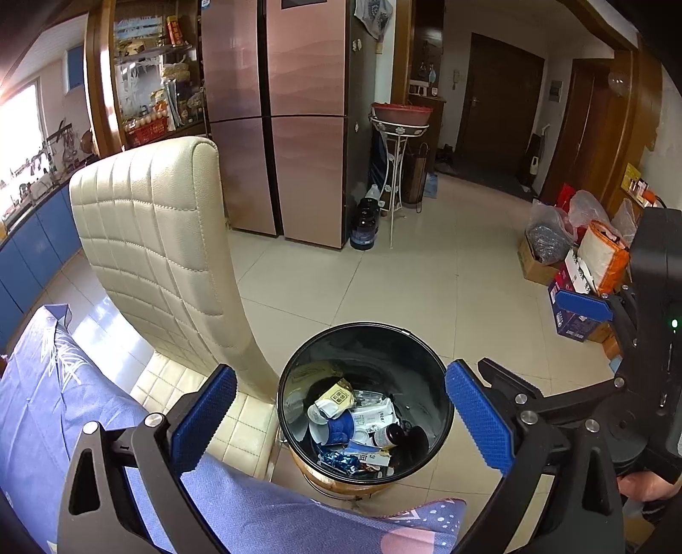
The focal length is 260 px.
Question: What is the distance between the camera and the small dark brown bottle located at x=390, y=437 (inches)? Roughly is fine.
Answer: Around 16 inches.

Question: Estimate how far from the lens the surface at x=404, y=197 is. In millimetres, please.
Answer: Roughly 1882 millimetres.

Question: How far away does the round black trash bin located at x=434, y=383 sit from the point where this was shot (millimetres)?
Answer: Estimated at 346 millimetres.

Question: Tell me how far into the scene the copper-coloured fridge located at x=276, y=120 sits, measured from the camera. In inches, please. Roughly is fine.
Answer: About 42 inches from the camera.

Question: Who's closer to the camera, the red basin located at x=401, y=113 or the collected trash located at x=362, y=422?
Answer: The collected trash is closest.

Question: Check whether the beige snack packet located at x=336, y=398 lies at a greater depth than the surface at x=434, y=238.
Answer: no

